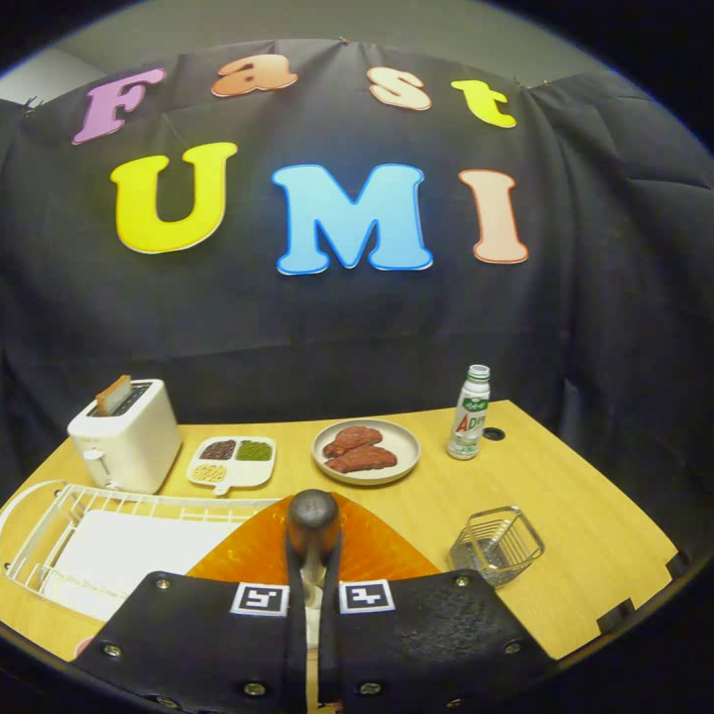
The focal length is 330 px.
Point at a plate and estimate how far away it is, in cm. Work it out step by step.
Pixel: (397, 442)
Opposite edges: (312, 451), (419, 451)
Size in the image = 419 − 312 = 107 px
Physical size ≈ 19.9 cm
Depth = focal length × physical size ÷ size in the image = 330 × 19.9 ÷ 107 = 61.4 cm
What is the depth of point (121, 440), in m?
0.402
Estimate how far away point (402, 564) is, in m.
0.084
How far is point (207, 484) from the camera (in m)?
0.486
